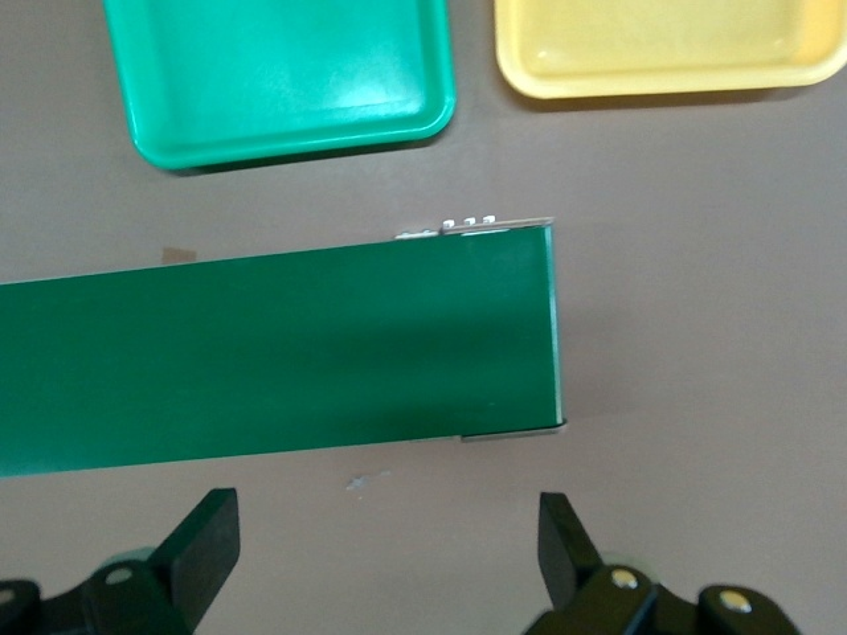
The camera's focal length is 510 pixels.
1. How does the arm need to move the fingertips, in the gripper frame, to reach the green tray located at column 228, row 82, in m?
Estimate: 0.146 metres left, 0.220 metres up and 0.273 metres forward.
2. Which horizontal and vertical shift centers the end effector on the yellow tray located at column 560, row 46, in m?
Just 0.118 metres right and 0.245 metres up.
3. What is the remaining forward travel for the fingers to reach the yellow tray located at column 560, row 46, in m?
0.264 metres more.
